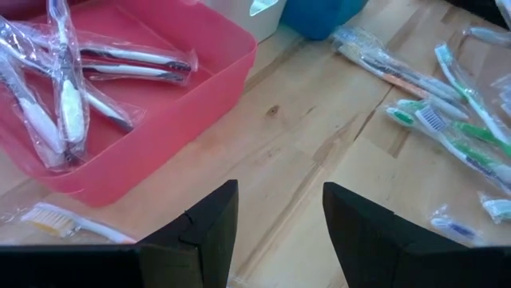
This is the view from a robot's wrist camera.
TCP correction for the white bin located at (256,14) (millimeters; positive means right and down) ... -12, -93
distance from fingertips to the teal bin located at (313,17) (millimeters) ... 291
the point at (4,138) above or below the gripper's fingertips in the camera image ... above
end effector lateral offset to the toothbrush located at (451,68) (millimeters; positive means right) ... 258
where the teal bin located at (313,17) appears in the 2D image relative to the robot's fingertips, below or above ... above
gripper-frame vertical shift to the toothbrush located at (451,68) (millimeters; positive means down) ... -36
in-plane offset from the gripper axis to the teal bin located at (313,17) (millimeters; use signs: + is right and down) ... 60, -98
